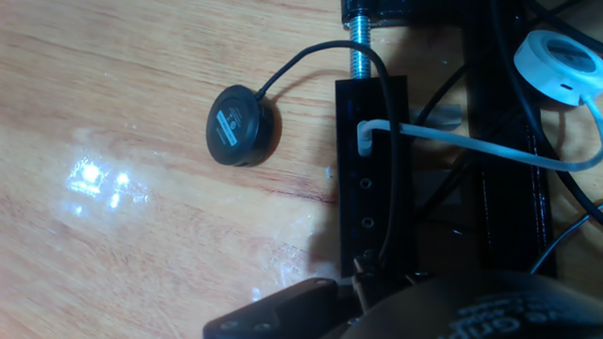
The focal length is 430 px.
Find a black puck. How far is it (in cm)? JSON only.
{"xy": [239, 130], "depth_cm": 30.8}
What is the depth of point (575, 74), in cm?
26.4
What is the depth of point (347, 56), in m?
0.341
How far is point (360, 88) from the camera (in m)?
0.248
